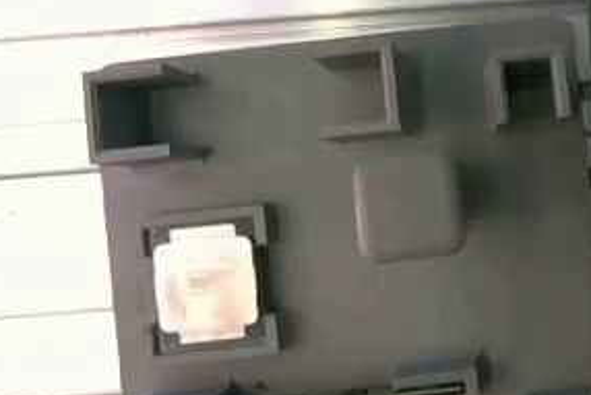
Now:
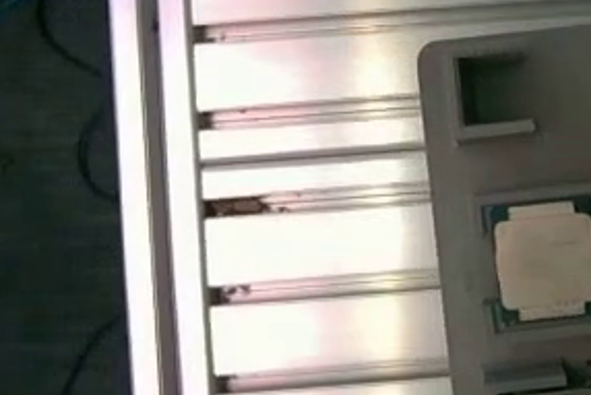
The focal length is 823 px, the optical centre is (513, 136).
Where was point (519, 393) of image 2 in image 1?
out of view
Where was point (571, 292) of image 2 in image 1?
[230, 315]
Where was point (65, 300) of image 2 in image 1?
out of view
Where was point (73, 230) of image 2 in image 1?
out of view
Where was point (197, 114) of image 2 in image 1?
out of view
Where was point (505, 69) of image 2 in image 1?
[173, 91]
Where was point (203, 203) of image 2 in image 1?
out of view
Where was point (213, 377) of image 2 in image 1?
out of view
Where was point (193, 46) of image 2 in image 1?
out of view
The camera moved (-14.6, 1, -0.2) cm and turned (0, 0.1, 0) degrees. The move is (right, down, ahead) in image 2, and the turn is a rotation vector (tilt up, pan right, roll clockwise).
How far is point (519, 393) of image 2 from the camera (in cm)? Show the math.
Same point in image 1: out of view, so can't triangulate
Depth ≈ 34.3 cm
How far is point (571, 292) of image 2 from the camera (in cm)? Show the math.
Same point in image 1: (230, 315)
Lens distortion: small
With the camera's turn undone = (230, 315) rotated by (0, -0.1, 0) degrees = (228, 315)
Disparity in x = 228 - 571 = -343 px
Pixels from centre = 228 - 513 = -285 px
Depth = (focal length · move right - pixels from centre · move ahead) / disparity = (823 · (-14.6) - (-285) · (-0.2)) / (-343) = (-12015.8 - 57) / (-343) = -12072.8 / (-343) = 35.2 cm
